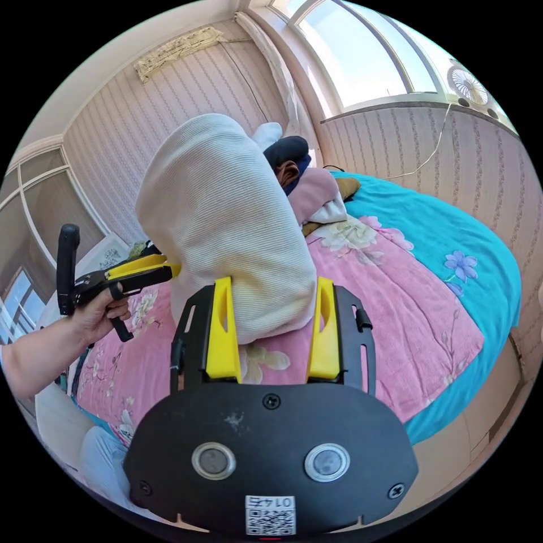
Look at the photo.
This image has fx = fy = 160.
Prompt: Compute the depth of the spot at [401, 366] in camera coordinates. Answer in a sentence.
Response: The estimated depth of the spot at [401, 366] from the camera is 13.5 cm.

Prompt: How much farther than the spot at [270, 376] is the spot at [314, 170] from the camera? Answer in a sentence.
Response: Taking the spot at [270, 376] as the reference, the spot at [314, 170] is farther away by 15.6 cm.

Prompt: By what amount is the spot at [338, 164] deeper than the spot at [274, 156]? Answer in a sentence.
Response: From the viewpoint, the spot at [338, 164] is farther than the spot at [274, 156] by approximately 100.6 cm.

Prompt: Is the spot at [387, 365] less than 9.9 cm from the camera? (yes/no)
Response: no

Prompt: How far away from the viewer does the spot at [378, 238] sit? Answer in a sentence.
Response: The spot at [378, 238] is at a depth of 29.6 cm.

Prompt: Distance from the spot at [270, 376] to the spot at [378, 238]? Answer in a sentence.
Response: A string stretched from the spot at [378, 238] to the spot at [270, 376] would measure 33.7 cm.

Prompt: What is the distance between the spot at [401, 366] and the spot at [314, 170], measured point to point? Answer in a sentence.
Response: The spot at [401, 366] and the spot at [314, 170] sit about 43.7 cm from each other.

